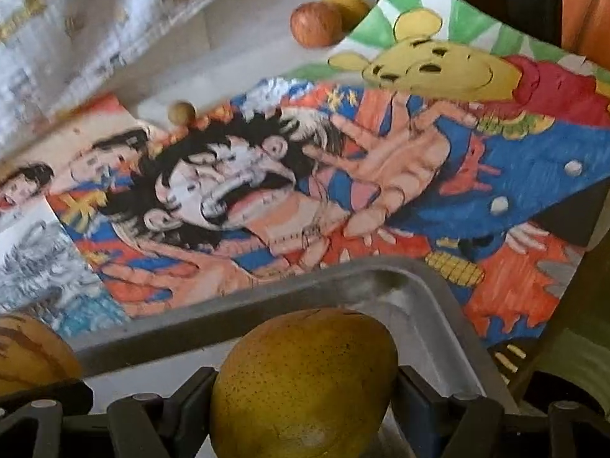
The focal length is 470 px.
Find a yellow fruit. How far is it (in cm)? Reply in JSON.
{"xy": [302, 393], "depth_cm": 10.7}
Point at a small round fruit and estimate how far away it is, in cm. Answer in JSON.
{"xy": [316, 23], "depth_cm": 51.3}
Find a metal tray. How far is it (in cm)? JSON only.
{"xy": [153, 353], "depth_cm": 23.7}
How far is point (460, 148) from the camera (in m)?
0.291
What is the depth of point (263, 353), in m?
0.116
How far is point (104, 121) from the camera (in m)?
0.477
